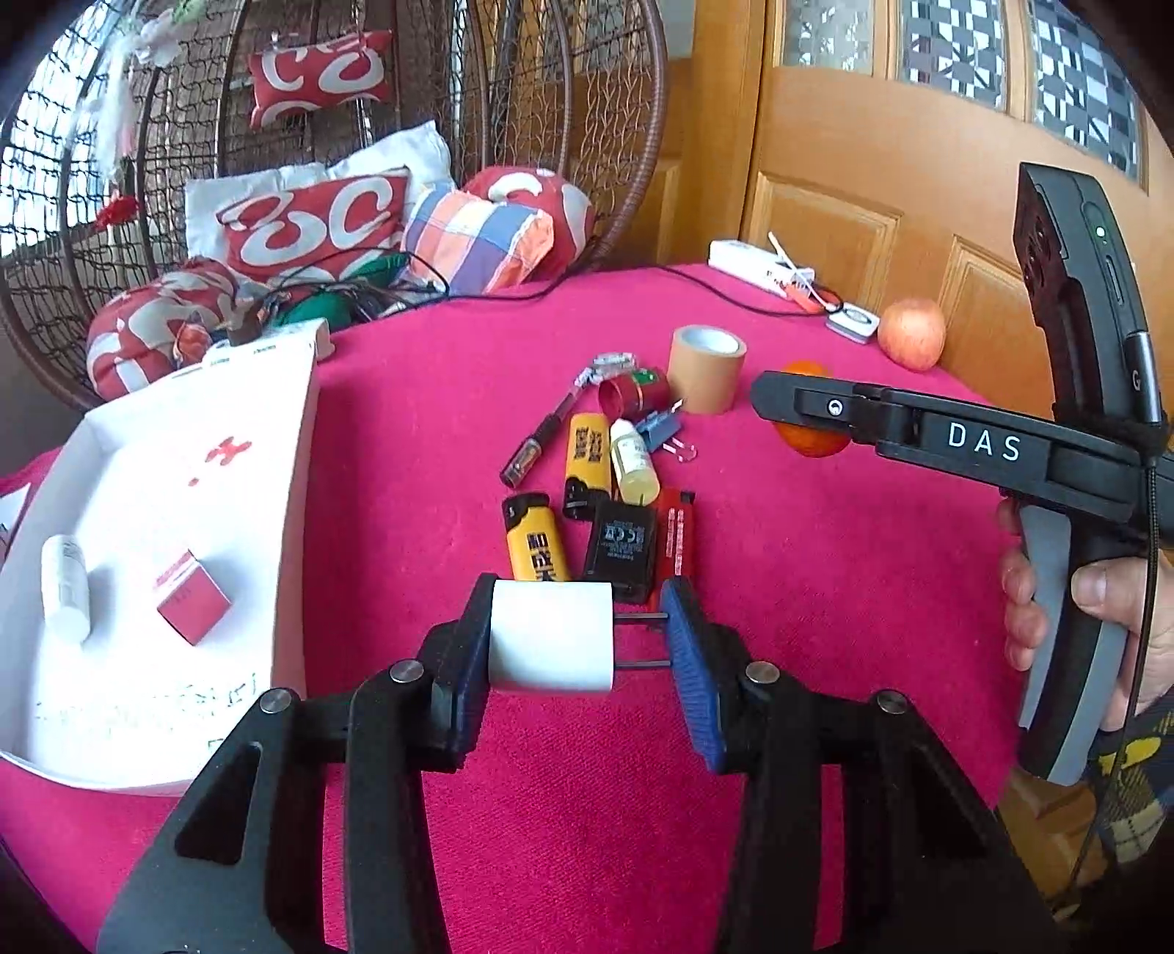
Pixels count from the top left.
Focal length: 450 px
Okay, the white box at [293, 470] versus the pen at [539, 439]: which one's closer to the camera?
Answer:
white box
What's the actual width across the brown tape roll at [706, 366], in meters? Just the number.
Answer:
0.050
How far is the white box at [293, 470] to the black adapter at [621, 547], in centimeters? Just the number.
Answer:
15.9
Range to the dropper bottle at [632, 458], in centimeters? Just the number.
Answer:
23.6
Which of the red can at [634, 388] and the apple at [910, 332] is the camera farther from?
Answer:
apple
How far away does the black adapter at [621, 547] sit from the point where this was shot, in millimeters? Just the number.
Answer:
190
